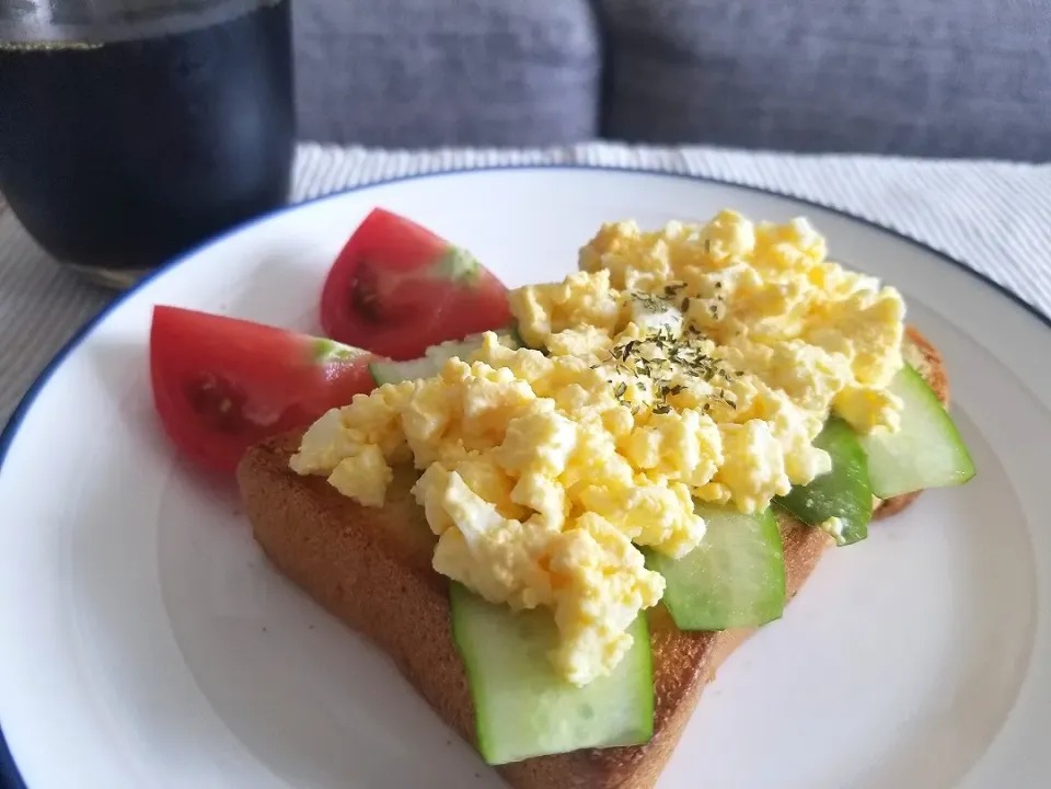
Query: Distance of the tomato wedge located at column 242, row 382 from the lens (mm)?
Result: 297 mm
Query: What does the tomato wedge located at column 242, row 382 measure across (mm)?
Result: 31 mm
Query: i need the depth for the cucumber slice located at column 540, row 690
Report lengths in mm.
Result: 231 mm
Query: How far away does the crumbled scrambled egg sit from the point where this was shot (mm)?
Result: 247 mm
